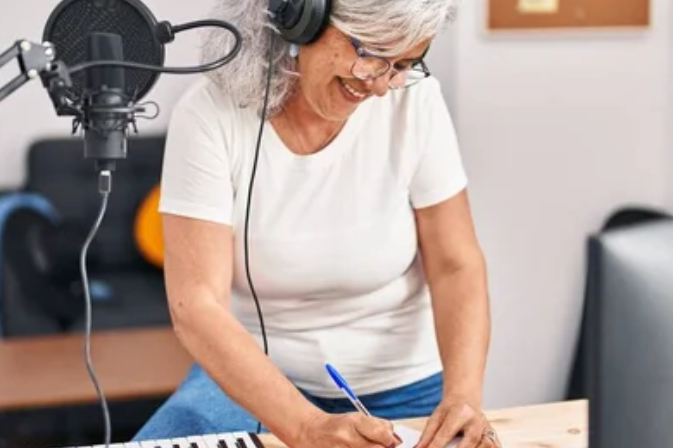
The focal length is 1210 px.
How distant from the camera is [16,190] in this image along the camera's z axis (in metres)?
4.19

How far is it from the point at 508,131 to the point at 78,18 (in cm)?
189

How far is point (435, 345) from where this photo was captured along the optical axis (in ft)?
6.40

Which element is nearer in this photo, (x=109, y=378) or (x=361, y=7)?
(x=361, y=7)

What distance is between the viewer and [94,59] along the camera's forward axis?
3.97 feet

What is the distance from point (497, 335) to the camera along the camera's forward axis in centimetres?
314

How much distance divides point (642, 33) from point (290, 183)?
63.3 inches

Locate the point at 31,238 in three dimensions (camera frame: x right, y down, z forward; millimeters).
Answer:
(-950, 46, 3750)

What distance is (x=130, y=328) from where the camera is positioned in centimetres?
376

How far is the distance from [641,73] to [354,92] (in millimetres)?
1612

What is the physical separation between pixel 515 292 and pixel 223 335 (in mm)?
1588

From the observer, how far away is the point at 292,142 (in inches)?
71.7

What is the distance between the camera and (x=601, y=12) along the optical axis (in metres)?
3.06

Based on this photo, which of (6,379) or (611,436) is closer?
(611,436)

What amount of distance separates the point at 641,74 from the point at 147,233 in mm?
1795

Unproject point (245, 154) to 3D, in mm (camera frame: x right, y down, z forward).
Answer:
(-134, -103, 1778)

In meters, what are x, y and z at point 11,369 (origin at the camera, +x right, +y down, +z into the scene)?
(-0.86, 0.39, 3.18)

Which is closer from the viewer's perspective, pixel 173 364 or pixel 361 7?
pixel 361 7

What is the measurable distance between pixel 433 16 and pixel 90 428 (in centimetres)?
191

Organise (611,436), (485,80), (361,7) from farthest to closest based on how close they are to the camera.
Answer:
1. (485,80)
2. (361,7)
3. (611,436)

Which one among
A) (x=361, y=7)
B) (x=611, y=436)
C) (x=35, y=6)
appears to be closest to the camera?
(x=611, y=436)

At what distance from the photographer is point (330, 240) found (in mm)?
1818

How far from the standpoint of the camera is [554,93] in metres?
3.06
